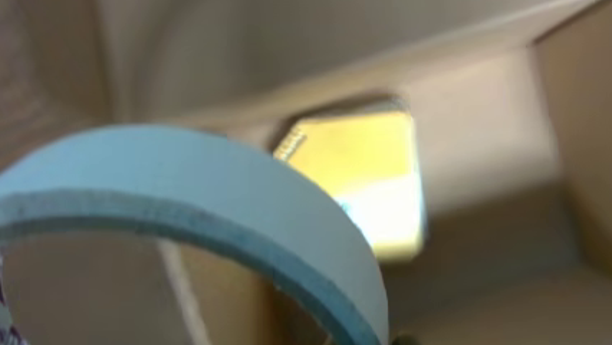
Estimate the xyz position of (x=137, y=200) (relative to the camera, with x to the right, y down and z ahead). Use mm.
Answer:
(-23, 4, 67)

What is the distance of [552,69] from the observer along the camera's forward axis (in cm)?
22.8

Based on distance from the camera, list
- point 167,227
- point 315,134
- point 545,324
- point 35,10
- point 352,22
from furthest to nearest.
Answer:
1. point 35,10
2. point 315,134
3. point 545,324
4. point 352,22
5. point 167,227

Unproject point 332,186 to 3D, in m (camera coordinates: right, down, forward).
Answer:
(0.015, 0.007, 0.247)

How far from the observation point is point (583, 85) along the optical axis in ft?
0.649

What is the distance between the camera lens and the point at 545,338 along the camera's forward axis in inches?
7.54

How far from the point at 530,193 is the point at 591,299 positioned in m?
0.068

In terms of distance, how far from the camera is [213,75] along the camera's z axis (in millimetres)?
182

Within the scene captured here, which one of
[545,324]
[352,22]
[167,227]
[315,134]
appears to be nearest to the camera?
[167,227]

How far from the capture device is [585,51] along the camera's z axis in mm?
189

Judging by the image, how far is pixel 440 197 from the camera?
26.1 cm

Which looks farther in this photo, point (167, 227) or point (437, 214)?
point (437, 214)

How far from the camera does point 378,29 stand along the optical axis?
0.171 metres

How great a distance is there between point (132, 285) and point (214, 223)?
0.824 feet

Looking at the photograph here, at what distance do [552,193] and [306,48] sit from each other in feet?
0.558

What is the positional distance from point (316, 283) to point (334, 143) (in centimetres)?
17.9

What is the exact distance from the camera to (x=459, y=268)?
10.37 inches

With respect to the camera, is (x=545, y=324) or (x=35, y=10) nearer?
(x=545, y=324)

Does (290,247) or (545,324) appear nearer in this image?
(290,247)

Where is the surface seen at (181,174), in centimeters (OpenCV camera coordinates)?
(-1.8, 0.0, 7.4)

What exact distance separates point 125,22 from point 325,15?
7.6cm

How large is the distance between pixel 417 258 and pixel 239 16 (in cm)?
16.3

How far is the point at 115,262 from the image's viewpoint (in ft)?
0.966
